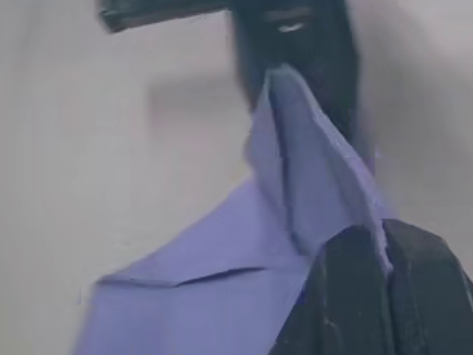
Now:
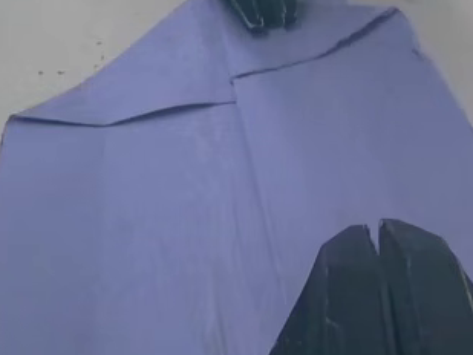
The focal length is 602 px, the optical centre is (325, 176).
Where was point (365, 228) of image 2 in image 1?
on the gripper
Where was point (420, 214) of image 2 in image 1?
out of view
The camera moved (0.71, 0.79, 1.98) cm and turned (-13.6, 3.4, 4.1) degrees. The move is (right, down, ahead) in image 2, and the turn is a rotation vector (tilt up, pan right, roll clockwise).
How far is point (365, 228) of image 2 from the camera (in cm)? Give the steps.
In image 1: it moves with the camera, so can't triangulate
Depth ≈ 9.2 cm
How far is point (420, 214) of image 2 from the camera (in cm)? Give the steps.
In image 1: out of view, so can't triangulate
Depth ≈ 11.3 cm
